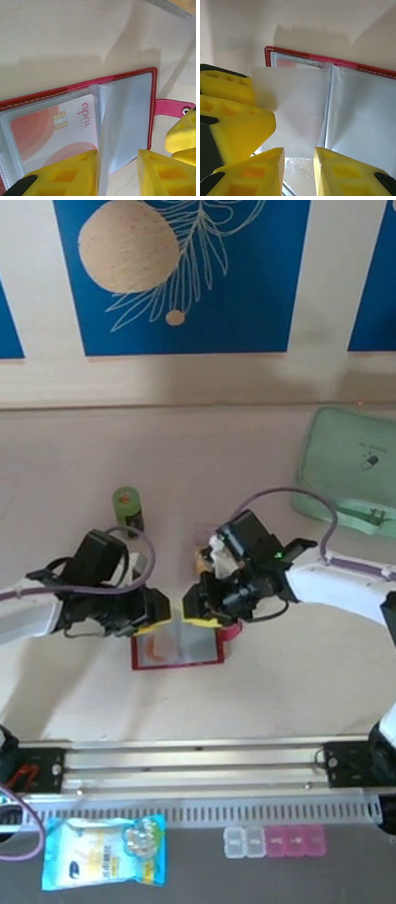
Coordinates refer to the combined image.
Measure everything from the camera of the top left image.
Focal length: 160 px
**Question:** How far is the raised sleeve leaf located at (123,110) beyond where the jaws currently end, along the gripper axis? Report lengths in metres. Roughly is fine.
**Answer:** 0.05

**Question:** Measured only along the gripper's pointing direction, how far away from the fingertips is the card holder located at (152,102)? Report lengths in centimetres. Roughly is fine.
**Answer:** 9

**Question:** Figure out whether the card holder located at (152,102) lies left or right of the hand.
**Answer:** right

